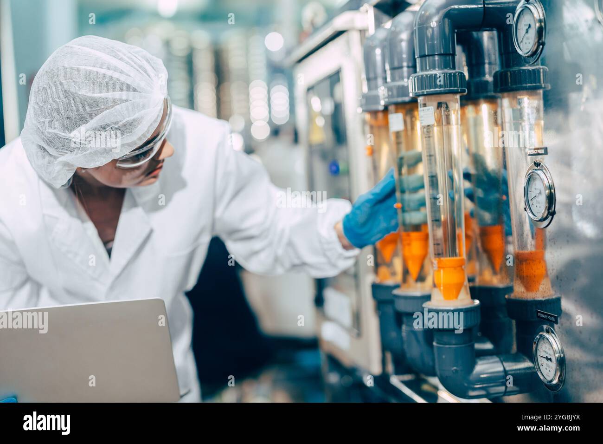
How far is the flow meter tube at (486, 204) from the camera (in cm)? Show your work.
Edge pixels: (480, 99), (495, 286)
Actual size ≈ 38.4 cm
Size in pixels = √((495 − 480)² + (286 − 99)²) = 188 px
Focal length ≈ 520 px
Distance = focal length × actual size ÷ size in pixels = 520 × 38.4 ÷ 188 = 106.2 cm
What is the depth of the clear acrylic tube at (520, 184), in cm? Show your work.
Edge pixels: (524, 91), (537, 298)
Actual size ≈ 39.3 cm
Size in pixels = √((537 − 524)² + (298 − 91)²) = 207 px
Distance = focal length × actual size ÷ size in pixels = 520 × 39.3 ÷ 207 = 98.7 cm
